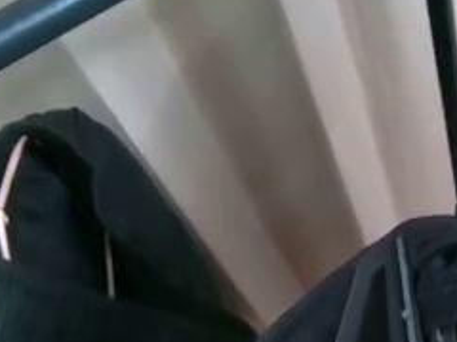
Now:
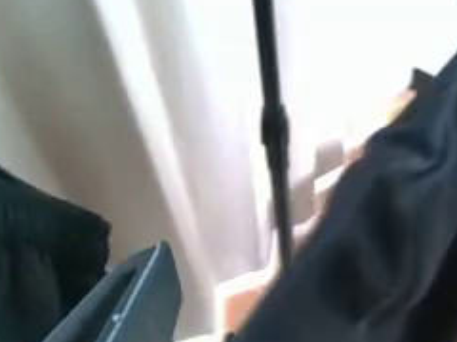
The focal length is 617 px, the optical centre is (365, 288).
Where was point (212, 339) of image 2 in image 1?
out of view
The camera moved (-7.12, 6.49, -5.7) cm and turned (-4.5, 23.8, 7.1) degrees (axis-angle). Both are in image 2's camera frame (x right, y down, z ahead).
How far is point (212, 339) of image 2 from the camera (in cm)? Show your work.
Match in image 1: out of view, so can't triangulate
Depth ≈ 144.6 cm
